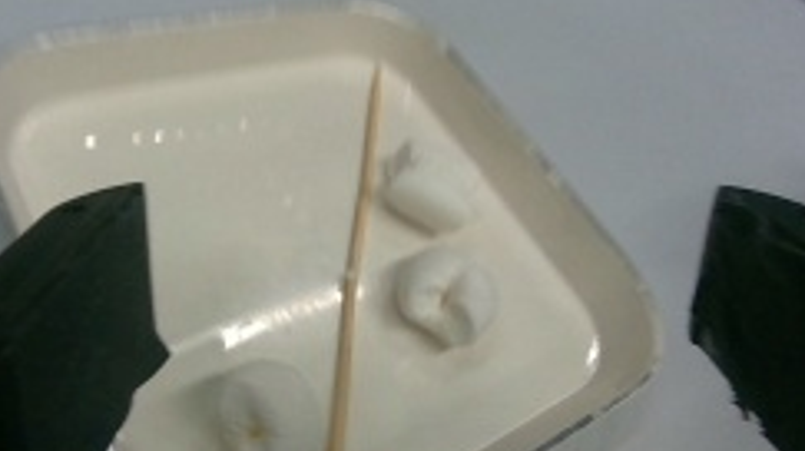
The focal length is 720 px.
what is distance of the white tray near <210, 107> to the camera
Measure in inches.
8.5in

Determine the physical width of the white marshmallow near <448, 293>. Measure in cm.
2.8cm

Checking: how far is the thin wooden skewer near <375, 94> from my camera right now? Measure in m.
0.246m

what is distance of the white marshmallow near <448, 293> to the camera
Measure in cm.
19.5cm

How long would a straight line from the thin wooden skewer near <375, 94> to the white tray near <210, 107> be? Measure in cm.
5.9cm

